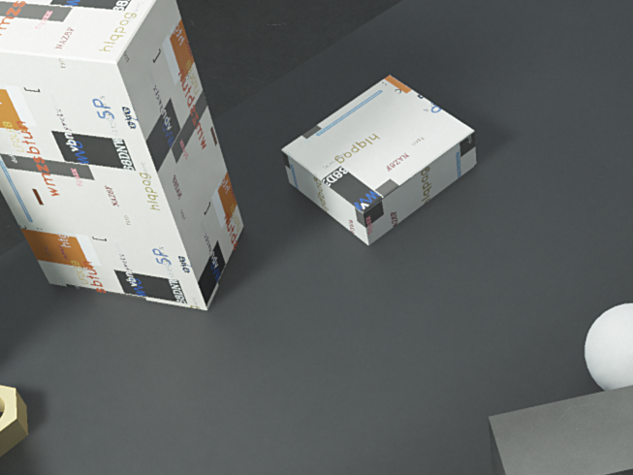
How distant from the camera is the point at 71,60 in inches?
19.53

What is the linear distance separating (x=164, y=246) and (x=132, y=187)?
0.044m

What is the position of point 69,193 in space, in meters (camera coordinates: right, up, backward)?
(-0.125, 0.022, -0.575)

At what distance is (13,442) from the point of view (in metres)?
0.580

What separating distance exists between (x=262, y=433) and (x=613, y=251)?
211 millimetres

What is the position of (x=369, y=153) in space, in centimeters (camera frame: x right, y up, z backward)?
(3.0, 4.7, -64.0)

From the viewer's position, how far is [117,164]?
54.3 cm

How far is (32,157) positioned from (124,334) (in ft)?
0.377

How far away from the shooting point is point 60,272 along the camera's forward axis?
638 millimetres

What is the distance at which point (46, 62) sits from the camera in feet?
1.648

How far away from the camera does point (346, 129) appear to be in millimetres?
655

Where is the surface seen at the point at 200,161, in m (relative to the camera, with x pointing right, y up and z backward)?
(-0.060, 0.039, -0.584)

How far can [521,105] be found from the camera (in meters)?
0.689

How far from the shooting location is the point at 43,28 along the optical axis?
0.512m

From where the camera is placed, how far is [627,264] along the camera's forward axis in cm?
59.9

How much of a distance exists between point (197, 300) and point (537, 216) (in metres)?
0.194
